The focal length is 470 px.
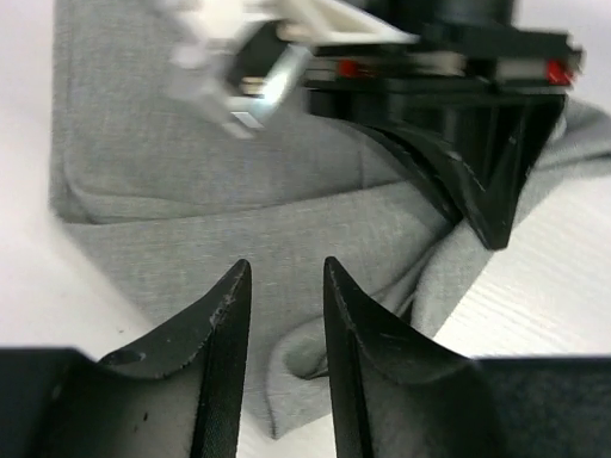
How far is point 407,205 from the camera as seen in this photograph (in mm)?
258

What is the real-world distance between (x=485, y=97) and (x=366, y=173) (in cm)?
9.4

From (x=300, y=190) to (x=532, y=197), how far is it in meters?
0.129

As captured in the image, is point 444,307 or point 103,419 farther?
point 444,307

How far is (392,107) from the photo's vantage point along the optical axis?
0.161 m

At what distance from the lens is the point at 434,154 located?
0.647 ft

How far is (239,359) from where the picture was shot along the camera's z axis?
4.81 inches

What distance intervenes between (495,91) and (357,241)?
106 millimetres

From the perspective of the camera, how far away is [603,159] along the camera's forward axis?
274 millimetres

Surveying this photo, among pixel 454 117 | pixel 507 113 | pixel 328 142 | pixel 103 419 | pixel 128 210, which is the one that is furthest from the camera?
pixel 328 142

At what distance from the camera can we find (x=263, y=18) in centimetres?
12.8

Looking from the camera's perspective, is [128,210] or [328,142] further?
[328,142]

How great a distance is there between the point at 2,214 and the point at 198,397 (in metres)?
0.229

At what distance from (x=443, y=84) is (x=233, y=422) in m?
0.128

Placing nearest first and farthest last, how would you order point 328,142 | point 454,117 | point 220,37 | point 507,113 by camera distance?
1. point 220,37
2. point 454,117
3. point 507,113
4. point 328,142

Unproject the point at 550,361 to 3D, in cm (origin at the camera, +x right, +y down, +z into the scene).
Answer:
(1.8, 1.0, 3.5)

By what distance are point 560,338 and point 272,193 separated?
0.171 metres

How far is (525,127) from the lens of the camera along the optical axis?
0.685 feet

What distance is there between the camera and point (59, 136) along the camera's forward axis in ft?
0.824

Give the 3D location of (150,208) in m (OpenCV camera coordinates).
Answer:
(-0.082, -0.011, 0.243)

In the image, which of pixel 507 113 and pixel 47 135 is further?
pixel 47 135

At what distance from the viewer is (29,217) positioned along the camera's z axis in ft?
0.800

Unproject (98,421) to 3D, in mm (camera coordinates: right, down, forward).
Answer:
(-19, 18, 43)
